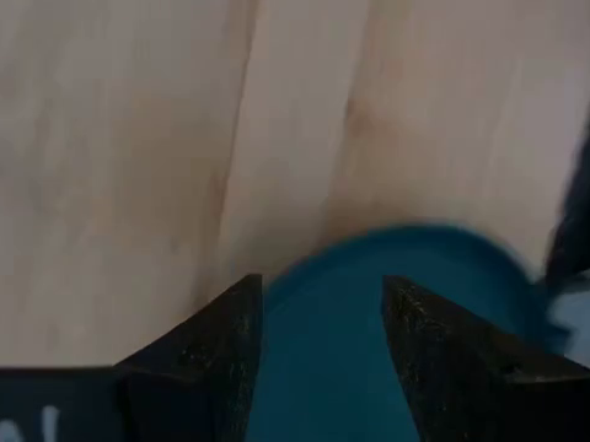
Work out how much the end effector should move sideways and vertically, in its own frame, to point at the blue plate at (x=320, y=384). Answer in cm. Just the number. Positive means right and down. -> (0.3, 8.3)
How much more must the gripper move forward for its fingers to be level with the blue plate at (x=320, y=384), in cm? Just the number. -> 5.7
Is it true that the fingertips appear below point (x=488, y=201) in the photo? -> yes
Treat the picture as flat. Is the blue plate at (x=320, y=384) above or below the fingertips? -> below
